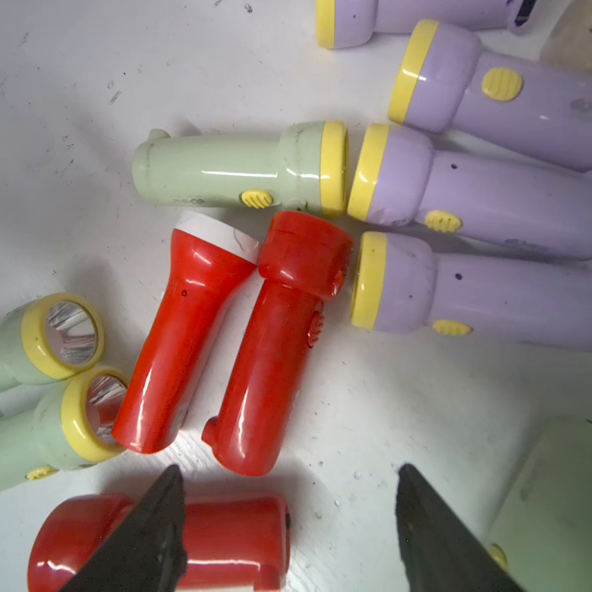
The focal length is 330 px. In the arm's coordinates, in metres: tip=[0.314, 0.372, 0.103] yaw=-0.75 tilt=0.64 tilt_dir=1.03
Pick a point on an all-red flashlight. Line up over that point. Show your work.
All-red flashlight: pixel (305, 253)
Where the gripper would land: (317, 418)
Gap right in the picture: about -0.002 m
Gap up in the picture: about 0.076 m
Picture right, in the arm's axes = (cos(yaw), sin(yaw)) = (cos(-0.75), sin(-0.75)) = (0.732, -0.682)
Picture up, in the arm's axes = (-sin(yaw), cos(yaw)) = (0.682, 0.732)
Move = gap right * picture right + gap up * picture up = -0.002 * (0.732, -0.682) + 0.076 * (0.682, 0.732) = (0.050, 0.057) m
Target = tip + move = (0.314, 0.372) + (0.050, 0.057) = (0.364, 0.429) m
Length of the move = sqrt(0.050^2 + 0.057^2) = 0.076 m
Lined up already (within 0.02 m)? 0.076 >= 0.02, so no
